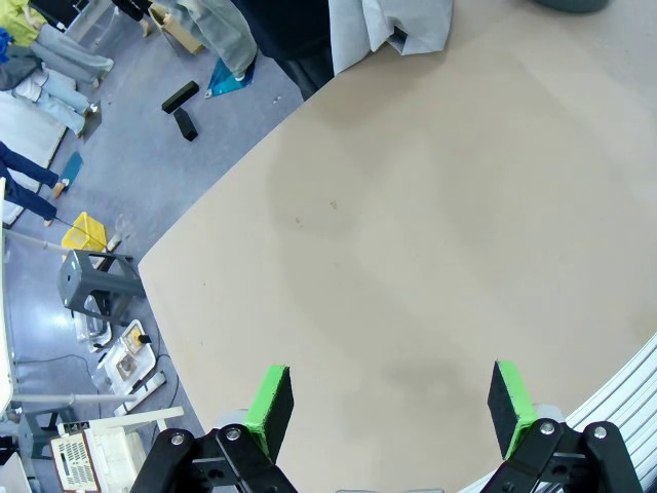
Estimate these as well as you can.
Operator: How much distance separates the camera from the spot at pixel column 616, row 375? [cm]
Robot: 31.9 centimeters or so.
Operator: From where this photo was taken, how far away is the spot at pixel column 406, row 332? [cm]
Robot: It's about 43.9 centimeters away.
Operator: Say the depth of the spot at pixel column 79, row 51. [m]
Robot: About 2.472 meters from the camera.
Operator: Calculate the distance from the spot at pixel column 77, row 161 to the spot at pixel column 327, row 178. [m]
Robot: Straight line: 3.158 meters.
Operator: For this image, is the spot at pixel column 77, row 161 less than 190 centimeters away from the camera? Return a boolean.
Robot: false
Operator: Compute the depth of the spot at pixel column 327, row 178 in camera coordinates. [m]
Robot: Looks like 0.529 meters.
